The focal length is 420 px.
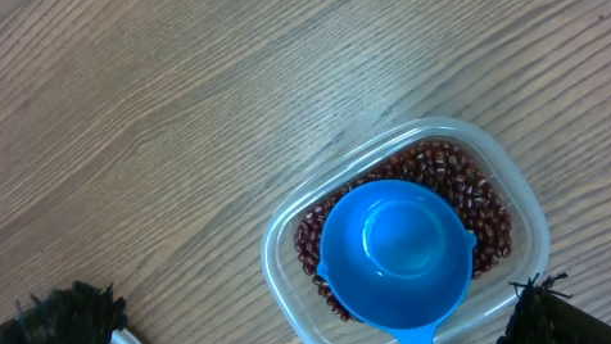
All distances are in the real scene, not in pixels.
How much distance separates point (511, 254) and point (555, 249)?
6.4 cm

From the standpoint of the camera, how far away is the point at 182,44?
34.2 centimetres

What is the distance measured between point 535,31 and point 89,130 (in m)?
0.37

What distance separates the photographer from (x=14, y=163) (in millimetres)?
384

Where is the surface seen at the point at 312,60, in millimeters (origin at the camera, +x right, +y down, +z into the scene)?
(6, -86, 319)

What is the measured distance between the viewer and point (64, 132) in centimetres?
37.1

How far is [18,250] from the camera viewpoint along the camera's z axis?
388mm

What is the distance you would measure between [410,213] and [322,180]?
0.204 feet

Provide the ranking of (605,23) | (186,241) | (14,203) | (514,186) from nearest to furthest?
1. (514,186)
2. (605,23)
3. (186,241)
4. (14,203)

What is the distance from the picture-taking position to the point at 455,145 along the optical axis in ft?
0.81

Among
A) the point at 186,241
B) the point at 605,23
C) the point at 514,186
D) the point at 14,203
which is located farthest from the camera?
the point at 14,203

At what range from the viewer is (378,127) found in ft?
1.02

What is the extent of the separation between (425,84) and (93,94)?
0.28 metres

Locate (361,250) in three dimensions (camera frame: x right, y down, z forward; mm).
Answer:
(37, 52, 276)

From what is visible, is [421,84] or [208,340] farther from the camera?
[208,340]

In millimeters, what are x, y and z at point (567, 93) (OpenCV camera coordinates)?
(183, -55, 282)

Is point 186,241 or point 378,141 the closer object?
point 378,141

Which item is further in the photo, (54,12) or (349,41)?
(54,12)

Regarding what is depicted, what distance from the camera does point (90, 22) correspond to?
359mm

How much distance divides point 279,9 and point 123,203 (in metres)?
0.21

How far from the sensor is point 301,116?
0.32 meters

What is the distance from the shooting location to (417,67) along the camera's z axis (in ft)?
0.99

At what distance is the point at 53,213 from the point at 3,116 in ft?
0.34
